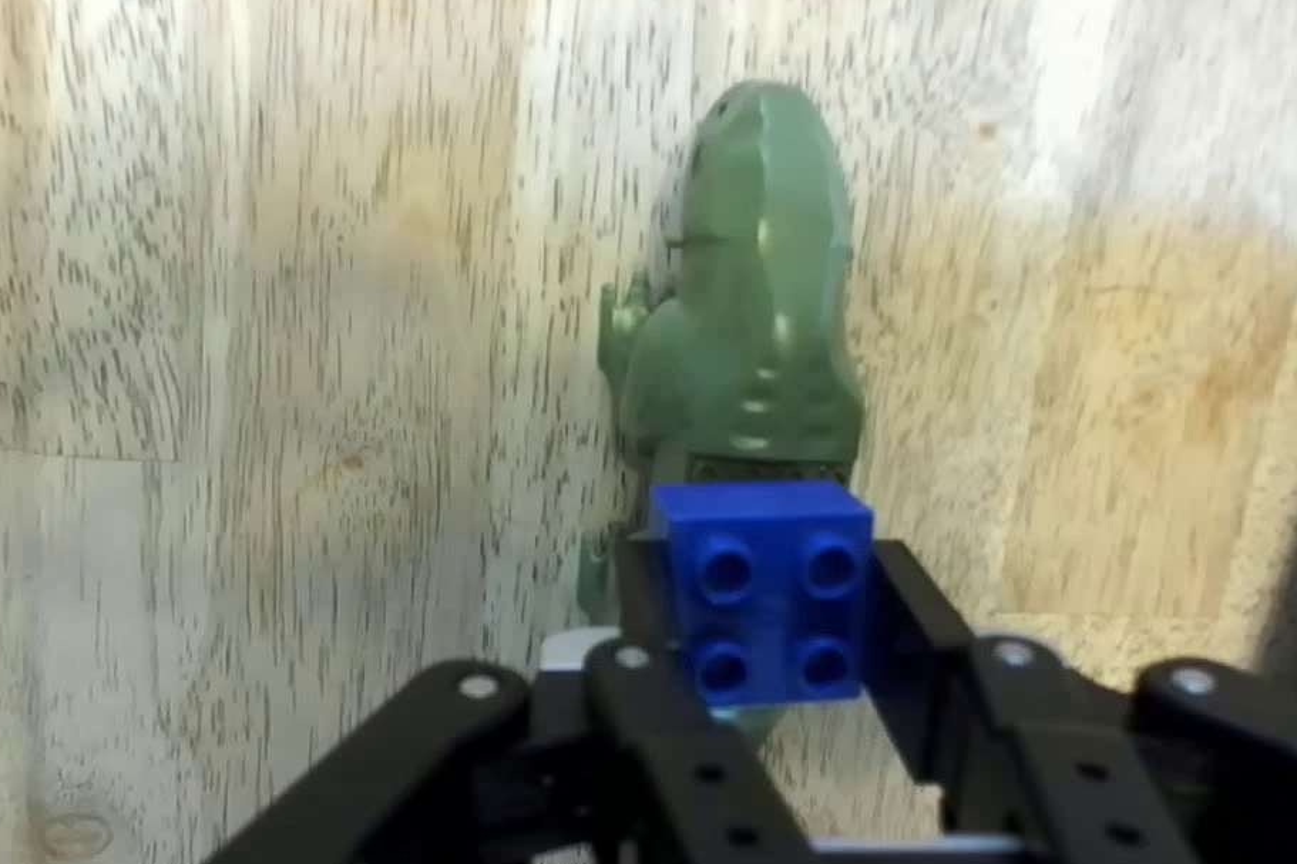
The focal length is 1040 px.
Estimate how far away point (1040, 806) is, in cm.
9.2
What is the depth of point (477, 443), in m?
0.230
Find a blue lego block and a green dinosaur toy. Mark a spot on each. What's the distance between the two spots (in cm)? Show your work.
Blue lego block: pixel (762, 588), depth ≈ 16.1 cm
Green dinosaur toy: pixel (762, 303), depth ≈ 18.2 cm
Offset across the image ≈ 4.8 cm
Depth offset = 18.2 − 16.1 = 2.1 cm
Distance = √(offset across the image² + depth offset²) = √(4.8² + 2.1²) = 5.2 cm
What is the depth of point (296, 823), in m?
0.096
